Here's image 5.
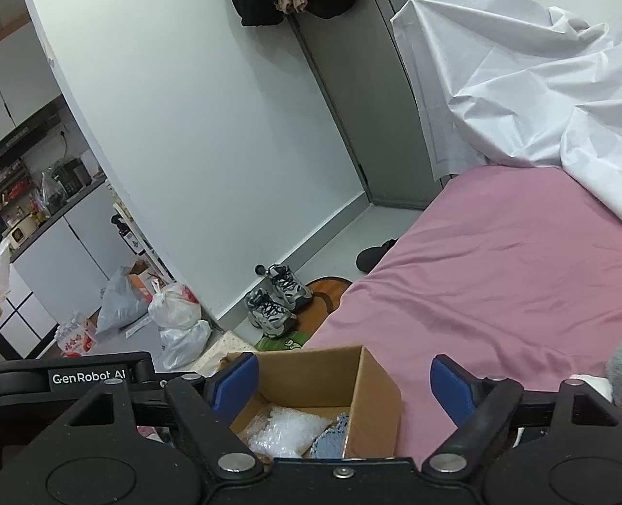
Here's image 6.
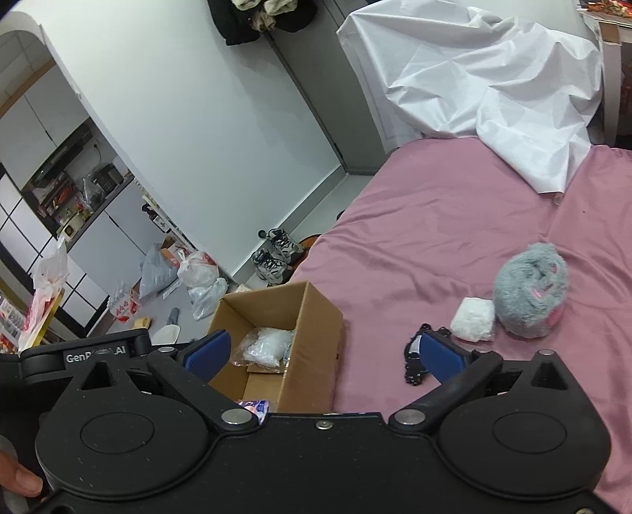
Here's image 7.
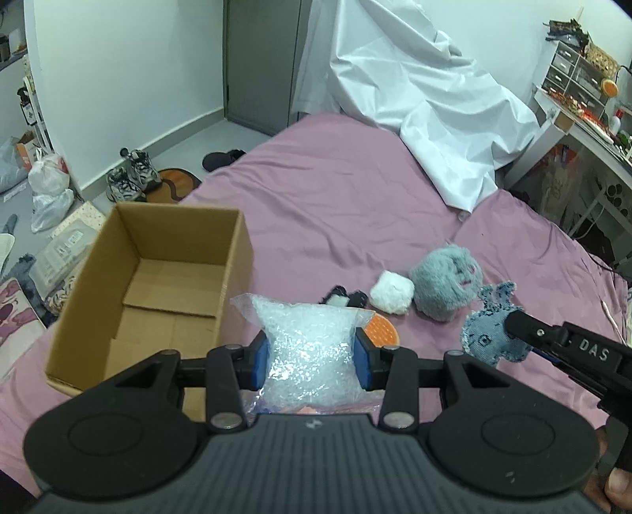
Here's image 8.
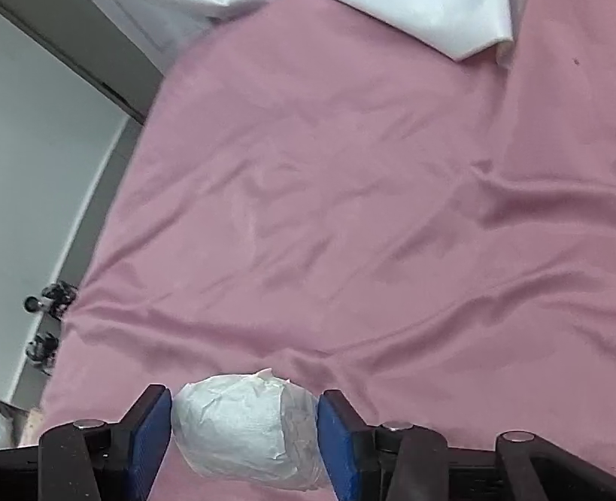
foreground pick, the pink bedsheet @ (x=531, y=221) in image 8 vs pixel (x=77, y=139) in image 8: the pink bedsheet @ (x=531, y=221) in image 8
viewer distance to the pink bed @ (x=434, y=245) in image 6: 15 in
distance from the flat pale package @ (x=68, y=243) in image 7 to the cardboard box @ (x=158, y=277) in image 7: 32 in
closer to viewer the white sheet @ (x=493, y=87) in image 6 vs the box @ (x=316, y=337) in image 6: the box
